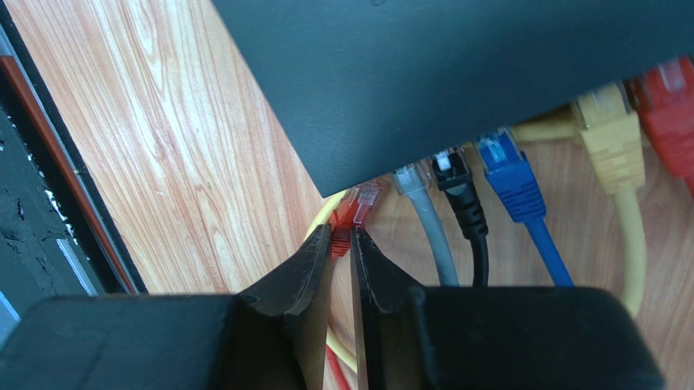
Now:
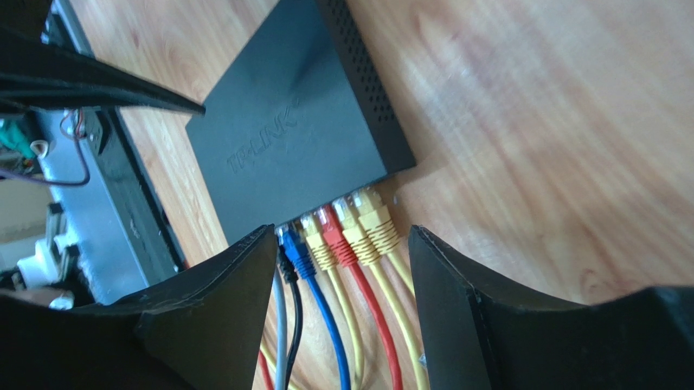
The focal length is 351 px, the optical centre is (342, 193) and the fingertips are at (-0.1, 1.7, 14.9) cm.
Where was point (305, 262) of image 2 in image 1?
[533, 194]
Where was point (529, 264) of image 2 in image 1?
out of view
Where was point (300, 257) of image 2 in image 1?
[524, 184]
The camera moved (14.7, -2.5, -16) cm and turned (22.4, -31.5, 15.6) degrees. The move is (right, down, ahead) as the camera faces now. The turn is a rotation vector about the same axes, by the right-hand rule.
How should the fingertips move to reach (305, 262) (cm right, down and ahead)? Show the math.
Match in image 1: (533, 194)
Lens distortion: small
Corrected for the turn = (533, 194) rotated by (-22.4, 31.5, -15.6) degrees = (998, 257)
Shift in x = 998 - 305 = 693 px
Pixels from centre = 998 - 342 = 656 px
Depth = (focal length × move right - pixels from centre × move ahead) / shift = (351 × 14.7 - 656 × (-16)) / 693 = (5159.7 - (-10496)) / 693 = 15655.7 / 693 = 22.6 cm
Right of the camera = (x - centre x) × depth / focal length = (305 - 342) × 22.6 / 351 = -2.4 cm
Down from the camera = (y - centre y) × depth / focal length = (262 - 193) × 22.6 / 351 = 4.4 cm
From the fingertips = (right, down, depth) - fingertips = (-2.4, 4.4, 22.6) - (-0.1, 1.7, 14.9) = (-2.3, 2.7, 7.7) cm
Between the fingers? no
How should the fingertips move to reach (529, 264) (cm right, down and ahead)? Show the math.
Match in image 1: out of view, so can't triangulate
Depth ≈ 14.5 cm
Right of the camera = (x - centre x) × depth / focal length = (529 - 342) × 14.5 / 351 = 7.7 cm
Down from the camera = (y - centre y) × depth / focal length = (264 - 193) × 14.5 / 351 = 2.9 cm
From the fingertips = (right, down, depth) - fingertips = (7.7, 2.9, 14.5) - (-0.1, 1.7, 14.9) = (7.8, 1.2, -0.4) cm
Between the fingers? no
